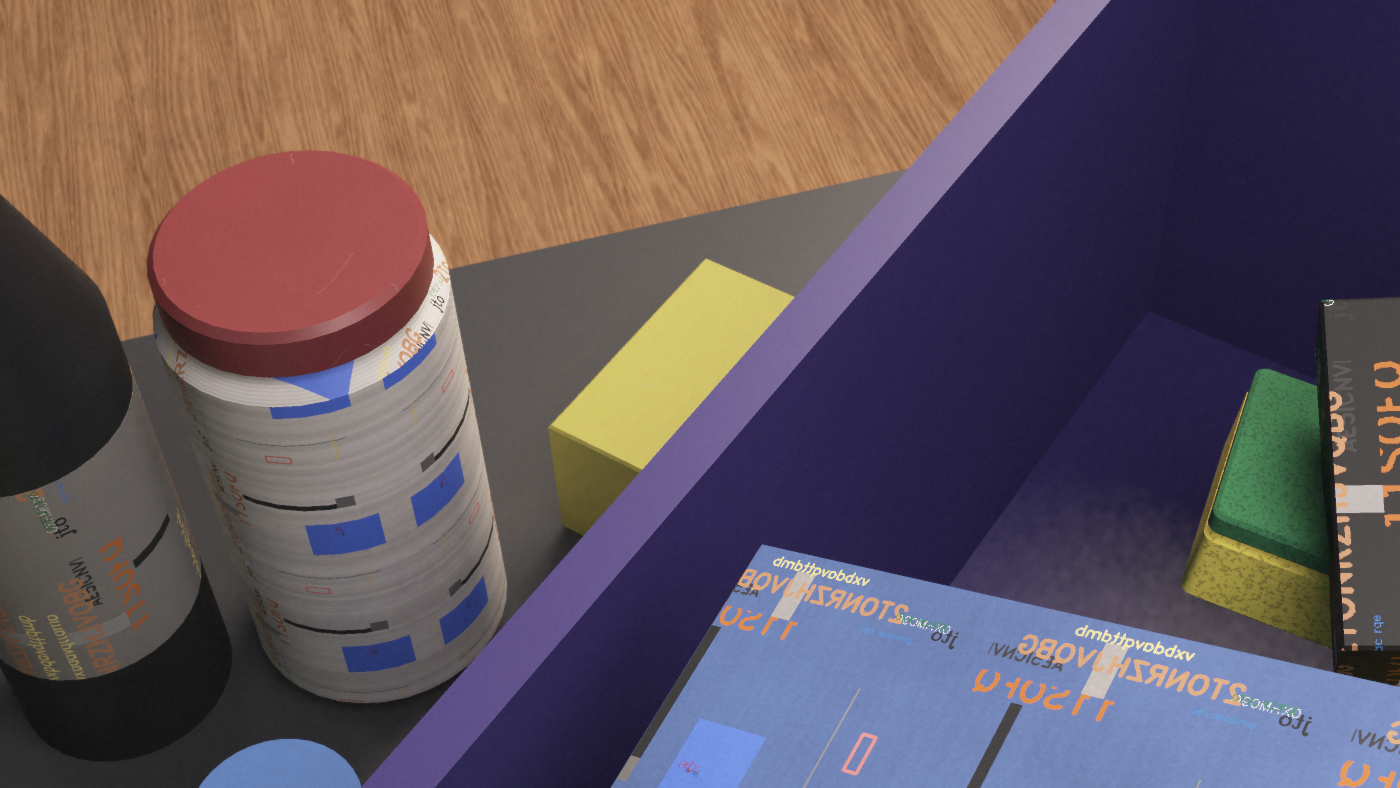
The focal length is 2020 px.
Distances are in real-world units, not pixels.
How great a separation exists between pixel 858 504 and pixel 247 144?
1271 millimetres

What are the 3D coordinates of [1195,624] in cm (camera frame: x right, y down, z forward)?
(14.1, 6.5, 57.4)

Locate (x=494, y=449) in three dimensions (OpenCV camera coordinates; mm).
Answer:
(-64, 17, 633)

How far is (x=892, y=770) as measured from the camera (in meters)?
0.324

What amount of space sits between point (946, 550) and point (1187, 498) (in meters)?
0.085

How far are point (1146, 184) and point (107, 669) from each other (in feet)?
1.059

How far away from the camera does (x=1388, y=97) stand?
55.1 cm

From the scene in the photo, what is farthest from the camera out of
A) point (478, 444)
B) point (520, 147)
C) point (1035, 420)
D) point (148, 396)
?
point (520, 147)

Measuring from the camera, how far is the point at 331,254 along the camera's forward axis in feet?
1.568

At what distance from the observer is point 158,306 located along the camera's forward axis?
476 millimetres

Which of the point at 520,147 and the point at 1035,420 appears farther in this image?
the point at 520,147

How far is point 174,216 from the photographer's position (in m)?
0.489

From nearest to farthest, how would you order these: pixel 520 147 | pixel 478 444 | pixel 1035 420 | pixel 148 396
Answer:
pixel 478 444
pixel 1035 420
pixel 148 396
pixel 520 147

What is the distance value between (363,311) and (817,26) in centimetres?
132.2

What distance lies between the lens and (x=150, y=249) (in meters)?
0.484

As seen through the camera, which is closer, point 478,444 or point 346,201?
point 346,201

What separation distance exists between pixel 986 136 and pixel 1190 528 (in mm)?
182

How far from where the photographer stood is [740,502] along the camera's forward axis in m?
0.423

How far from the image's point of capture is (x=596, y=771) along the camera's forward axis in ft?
1.363

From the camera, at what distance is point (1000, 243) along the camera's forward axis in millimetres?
501

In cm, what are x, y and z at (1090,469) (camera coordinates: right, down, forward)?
(11.9, 2.3, 61.4)

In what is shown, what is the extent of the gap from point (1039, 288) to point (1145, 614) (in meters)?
0.103

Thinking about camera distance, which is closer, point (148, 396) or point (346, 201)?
point (346, 201)
